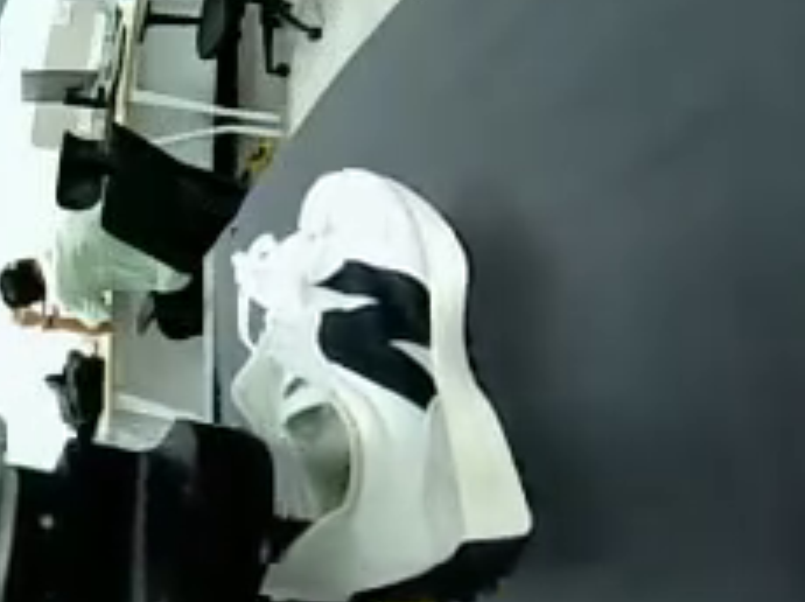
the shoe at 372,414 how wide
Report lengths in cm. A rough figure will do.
12 centimetres

